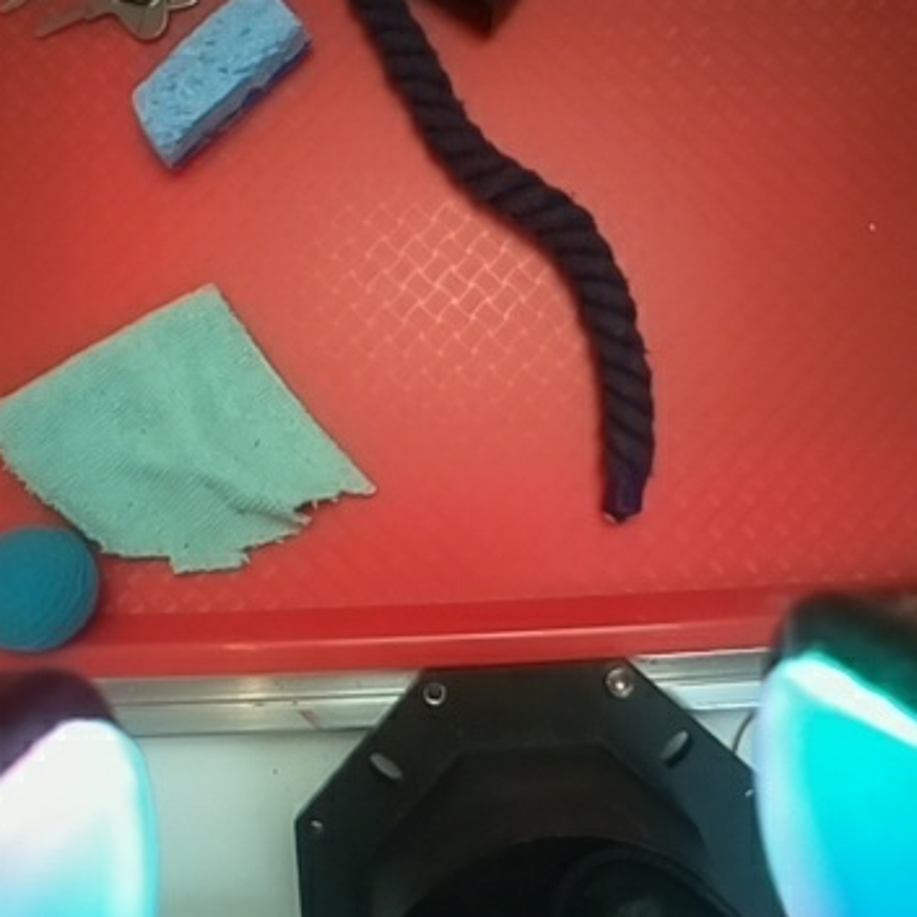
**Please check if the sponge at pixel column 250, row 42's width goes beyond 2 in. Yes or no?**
no

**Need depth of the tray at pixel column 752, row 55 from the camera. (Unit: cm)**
30.9 cm or so.

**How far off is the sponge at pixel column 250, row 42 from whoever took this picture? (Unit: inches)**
Around 11.6 in.

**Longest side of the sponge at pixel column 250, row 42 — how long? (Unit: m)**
0.068 m or so.

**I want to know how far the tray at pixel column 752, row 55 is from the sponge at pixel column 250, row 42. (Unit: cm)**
About 18.1 cm apart.

